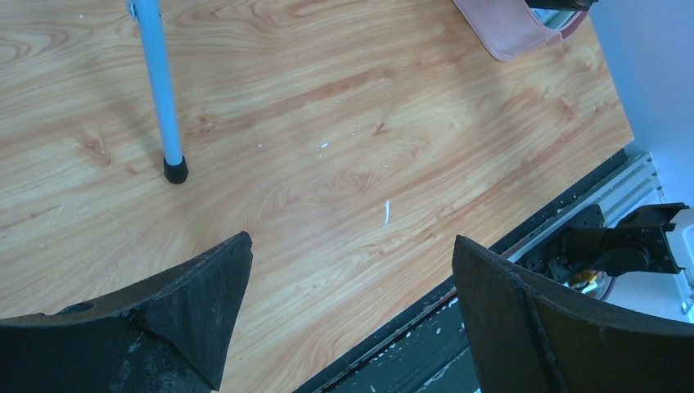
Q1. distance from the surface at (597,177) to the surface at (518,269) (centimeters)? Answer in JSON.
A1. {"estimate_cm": 62.5}

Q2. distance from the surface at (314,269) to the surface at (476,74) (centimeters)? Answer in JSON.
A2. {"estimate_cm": 35.4}

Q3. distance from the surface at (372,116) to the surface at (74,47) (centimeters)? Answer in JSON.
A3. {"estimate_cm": 29.0}

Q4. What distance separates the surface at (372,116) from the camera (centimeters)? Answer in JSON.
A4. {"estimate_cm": 42.0}

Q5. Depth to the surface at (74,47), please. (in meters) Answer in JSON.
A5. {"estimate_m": 0.300}

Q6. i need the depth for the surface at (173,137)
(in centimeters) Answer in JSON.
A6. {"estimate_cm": 27.7}

